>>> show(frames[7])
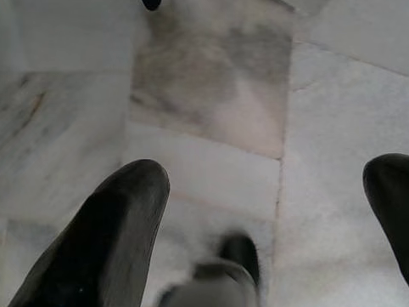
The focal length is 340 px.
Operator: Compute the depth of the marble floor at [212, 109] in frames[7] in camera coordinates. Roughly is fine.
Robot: around 665 millimetres
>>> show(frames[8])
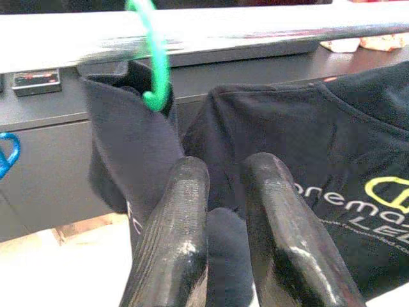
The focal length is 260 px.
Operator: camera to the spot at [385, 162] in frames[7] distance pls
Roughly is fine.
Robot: around 93 millimetres
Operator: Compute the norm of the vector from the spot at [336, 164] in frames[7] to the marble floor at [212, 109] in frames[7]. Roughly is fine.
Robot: around 252 millimetres
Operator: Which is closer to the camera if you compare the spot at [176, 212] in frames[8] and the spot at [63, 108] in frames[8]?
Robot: the spot at [176, 212] in frames[8]
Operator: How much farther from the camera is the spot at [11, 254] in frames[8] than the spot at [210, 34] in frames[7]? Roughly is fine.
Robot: 195 millimetres
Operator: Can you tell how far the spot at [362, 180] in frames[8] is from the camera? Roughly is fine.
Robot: around 269 millimetres
